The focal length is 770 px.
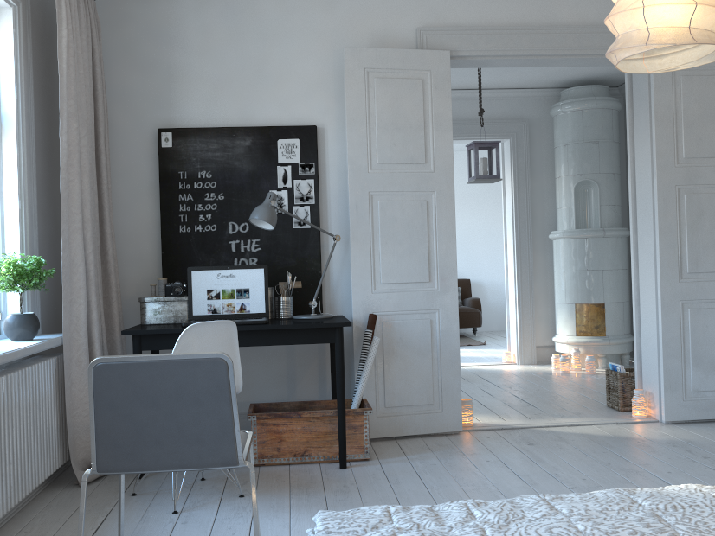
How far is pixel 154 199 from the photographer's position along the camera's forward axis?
15.1 feet

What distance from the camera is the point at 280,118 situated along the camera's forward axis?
467cm

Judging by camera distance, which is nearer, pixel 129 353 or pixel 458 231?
pixel 129 353

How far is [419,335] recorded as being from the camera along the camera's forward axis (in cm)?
463

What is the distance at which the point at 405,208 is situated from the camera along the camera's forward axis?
4618mm

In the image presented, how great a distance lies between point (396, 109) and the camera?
4612 mm

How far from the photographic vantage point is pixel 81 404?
3797 mm

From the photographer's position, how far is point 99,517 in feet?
10.7

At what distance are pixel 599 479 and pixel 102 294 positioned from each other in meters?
2.73

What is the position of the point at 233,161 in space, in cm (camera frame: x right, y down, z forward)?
(-75, -64, 459)

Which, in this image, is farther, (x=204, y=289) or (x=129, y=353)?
(x=129, y=353)

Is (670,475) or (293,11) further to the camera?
(293,11)

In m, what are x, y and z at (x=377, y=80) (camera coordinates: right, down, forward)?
(0.12, -1.12, 4.58)

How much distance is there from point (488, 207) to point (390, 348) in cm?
772

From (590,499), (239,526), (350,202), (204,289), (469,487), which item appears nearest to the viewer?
(590,499)

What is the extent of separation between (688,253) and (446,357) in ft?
5.43

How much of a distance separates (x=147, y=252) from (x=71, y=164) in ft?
3.06

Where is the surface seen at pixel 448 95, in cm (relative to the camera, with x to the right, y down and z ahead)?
(56, -105, 470)

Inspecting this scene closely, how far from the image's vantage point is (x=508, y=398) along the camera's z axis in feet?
19.5

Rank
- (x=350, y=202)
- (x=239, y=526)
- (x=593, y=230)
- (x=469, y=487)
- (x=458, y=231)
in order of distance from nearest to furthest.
(x=239, y=526)
(x=469, y=487)
(x=350, y=202)
(x=593, y=230)
(x=458, y=231)

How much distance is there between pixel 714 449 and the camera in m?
4.16

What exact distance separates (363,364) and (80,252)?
5.41 feet

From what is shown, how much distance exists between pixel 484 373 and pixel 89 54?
4665 millimetres
